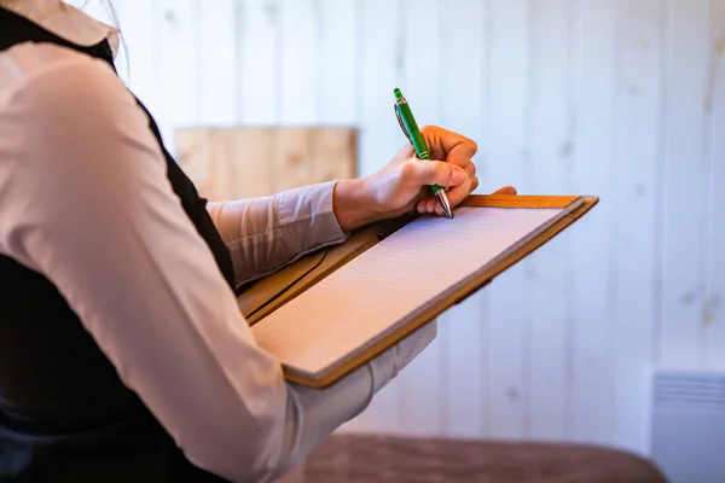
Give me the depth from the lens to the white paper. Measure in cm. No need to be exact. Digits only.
95
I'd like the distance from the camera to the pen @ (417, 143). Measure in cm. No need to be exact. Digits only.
116
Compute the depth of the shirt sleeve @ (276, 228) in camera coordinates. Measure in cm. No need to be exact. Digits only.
116
